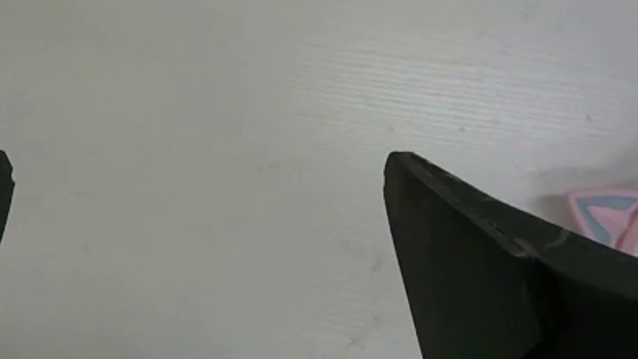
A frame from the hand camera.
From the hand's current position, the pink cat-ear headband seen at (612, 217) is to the right.
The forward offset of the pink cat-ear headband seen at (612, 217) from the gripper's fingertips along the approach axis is 11.5 cm.
